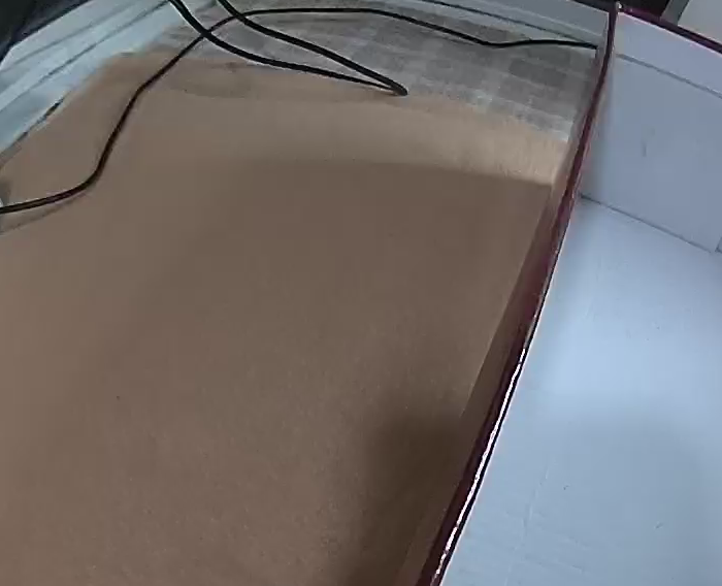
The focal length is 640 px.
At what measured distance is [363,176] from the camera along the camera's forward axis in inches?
11.72

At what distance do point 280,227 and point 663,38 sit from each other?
18.2 centimetres

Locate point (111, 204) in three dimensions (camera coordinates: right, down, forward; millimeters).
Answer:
(-115, -46, 281)

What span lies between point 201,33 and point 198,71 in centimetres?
6.1

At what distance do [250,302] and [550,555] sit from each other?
141mm

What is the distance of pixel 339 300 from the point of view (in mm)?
242

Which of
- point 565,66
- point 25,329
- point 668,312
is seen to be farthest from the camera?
point 565,66

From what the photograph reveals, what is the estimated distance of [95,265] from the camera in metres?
0.253

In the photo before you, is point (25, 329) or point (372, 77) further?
point (372, 77)

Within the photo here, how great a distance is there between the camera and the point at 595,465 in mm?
196

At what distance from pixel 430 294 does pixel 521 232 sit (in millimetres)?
61

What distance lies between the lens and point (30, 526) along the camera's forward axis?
0.172 metres

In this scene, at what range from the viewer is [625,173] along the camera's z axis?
0.279 meters

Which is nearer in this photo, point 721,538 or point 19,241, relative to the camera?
point 721,538

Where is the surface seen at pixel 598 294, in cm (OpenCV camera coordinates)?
(9.8, -0.3, 25.2)

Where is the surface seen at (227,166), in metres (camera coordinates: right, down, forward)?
(-0.064, -0.063, 0.302)

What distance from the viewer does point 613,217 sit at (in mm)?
290

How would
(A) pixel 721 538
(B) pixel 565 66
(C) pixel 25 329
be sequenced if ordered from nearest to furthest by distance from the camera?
(A) pixel 721 538 < (C) pixel 25 329 < (B) pixel 565 66

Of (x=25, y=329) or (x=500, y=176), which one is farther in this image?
(x=500, y=176)

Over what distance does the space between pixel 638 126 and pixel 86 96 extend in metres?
0.309

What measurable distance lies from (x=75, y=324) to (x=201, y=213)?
7.6cm

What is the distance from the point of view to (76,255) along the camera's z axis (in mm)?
257

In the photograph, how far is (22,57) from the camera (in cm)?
35.8
